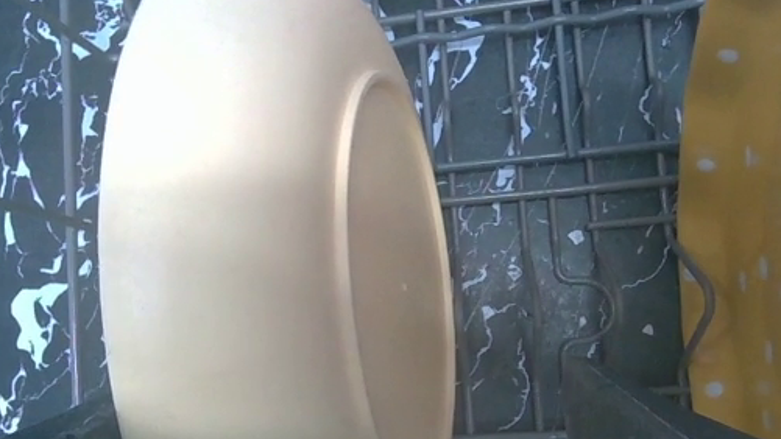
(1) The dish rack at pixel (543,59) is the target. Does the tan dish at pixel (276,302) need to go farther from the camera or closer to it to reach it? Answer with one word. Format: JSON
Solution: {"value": "farther"}
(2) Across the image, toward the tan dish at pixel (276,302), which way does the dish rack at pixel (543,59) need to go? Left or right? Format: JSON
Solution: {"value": "left"}
